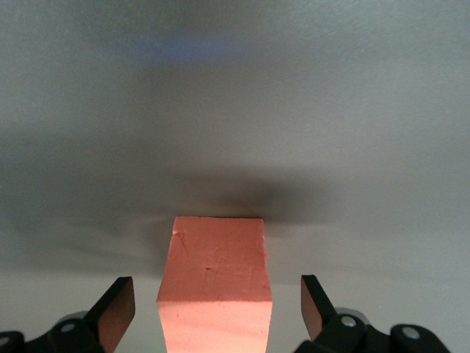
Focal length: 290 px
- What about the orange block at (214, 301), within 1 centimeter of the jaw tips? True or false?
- false
